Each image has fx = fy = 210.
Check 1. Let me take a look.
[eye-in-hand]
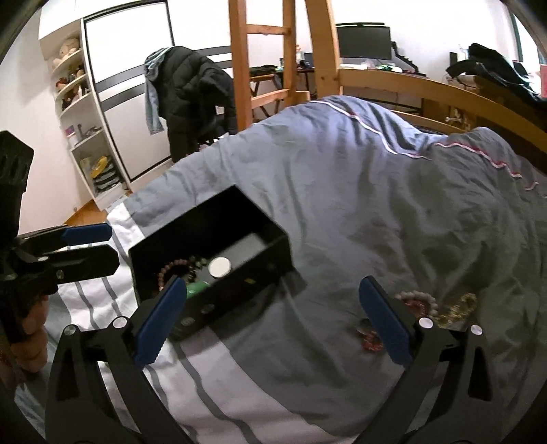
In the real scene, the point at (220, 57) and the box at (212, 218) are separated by 2507 mm, point to point.
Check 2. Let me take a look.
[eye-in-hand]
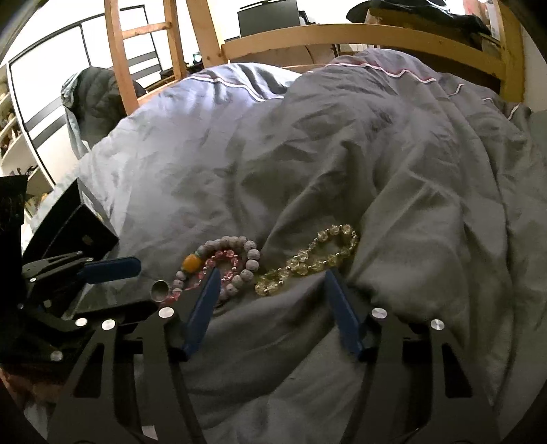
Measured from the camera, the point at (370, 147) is 154 mm away.
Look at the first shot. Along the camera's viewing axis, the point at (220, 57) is 1842 mm out.
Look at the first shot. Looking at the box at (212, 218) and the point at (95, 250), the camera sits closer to the point at (95, 250).
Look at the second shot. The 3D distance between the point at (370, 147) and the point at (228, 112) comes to 268 mm.
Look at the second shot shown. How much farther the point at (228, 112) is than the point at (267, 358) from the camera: 231 mm.
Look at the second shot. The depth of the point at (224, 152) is 246 mm.
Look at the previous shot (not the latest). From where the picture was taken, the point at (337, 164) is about 368 mm away.
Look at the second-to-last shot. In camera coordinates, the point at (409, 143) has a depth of 414 mm.
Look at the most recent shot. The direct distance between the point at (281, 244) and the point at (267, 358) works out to 76 mm.
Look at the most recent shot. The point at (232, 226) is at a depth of 169 mm.
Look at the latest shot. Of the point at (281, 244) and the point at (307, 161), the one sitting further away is the point at (307, 161).
